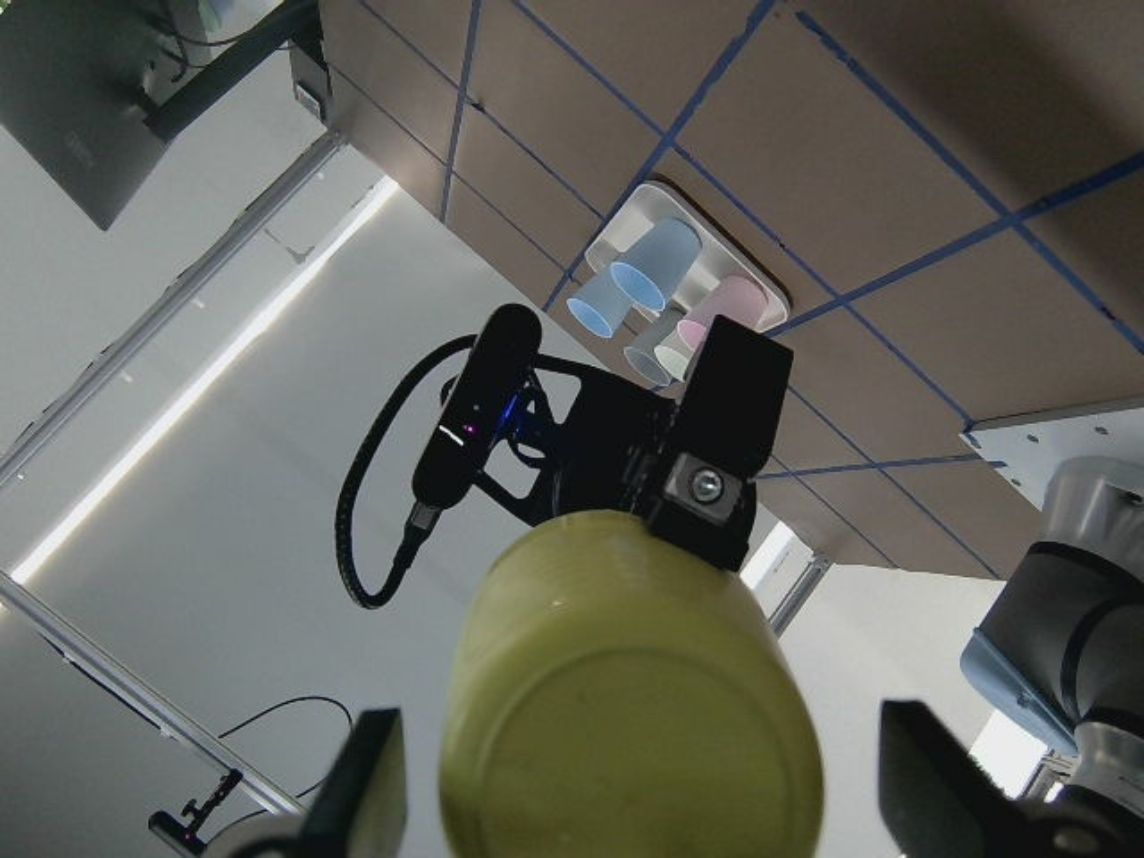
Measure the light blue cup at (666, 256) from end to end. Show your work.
Physical size ≈ 10.2 cm
Edge pixels: (628, 295), (692, 231)
Size in the image = √((692 - 628)² + (295 - 231)²) = 91 px
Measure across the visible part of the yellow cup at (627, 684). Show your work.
Physical size ≈ 6.1 cm
Edge pixels: (453, 684), (792, 684)
Size in the image = 792 - 453 = 339 px
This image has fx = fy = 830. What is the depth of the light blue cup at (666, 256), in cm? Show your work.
Depth = focal length · physical size / size in the image = 830 · 10.2 / 91 = 93.0 cm
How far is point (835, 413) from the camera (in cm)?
106.2
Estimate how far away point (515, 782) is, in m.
0.14
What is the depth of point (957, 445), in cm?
92.8
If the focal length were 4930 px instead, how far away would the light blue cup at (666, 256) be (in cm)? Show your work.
Depth = focal length · physical size / size in the image = 4930 · 10.2 / 91 = 552.6 cm
